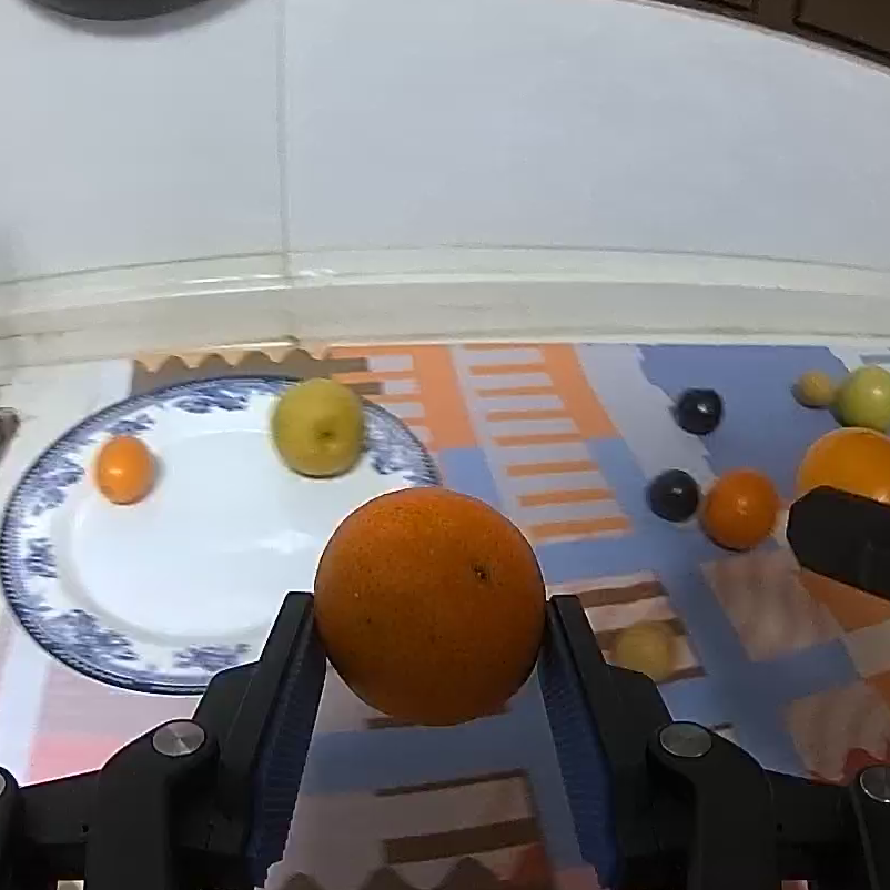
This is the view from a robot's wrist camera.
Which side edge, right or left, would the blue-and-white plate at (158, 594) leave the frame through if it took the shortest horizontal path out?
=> Left
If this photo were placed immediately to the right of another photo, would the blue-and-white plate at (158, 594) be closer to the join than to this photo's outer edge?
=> Yes
